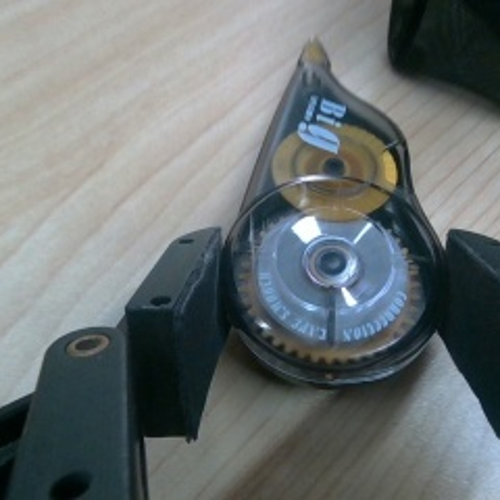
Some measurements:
Prompt: For my lab report, what is the width of the correction tape @ [336, 265] (inches)?
Response: 1.7 in.

Prompt: Please tell me the depth of the correction tape @ [336, 265] as seen from the camera. Use inches.
Response: 3.5 in.

